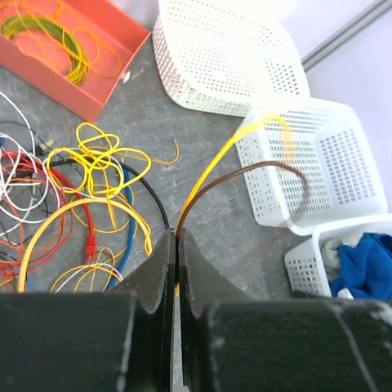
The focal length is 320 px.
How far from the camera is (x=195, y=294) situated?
0.075 m

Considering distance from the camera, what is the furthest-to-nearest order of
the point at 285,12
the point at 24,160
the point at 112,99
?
the point at 285,12
the point at 112,99
the point at 24,160

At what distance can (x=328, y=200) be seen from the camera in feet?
2.519

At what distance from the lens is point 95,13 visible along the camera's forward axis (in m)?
0.528

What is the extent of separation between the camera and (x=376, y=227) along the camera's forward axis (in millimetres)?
681

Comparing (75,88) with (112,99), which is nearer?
(75,88)

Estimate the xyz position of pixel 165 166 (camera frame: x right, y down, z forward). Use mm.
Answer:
(-52, -49, 541)

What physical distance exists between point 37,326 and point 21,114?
0.475 meters

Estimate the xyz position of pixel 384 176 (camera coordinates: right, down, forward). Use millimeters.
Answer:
(442, -45, 766)

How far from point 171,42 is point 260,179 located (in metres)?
0.274

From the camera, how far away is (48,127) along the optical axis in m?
0.447

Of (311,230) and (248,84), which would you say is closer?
(311,230)

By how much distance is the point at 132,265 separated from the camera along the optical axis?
45.4 centimetres

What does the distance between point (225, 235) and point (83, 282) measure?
259 mm

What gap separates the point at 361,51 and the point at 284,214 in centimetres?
54.0

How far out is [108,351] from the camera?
0.030 m

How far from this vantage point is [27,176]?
16.03 inches
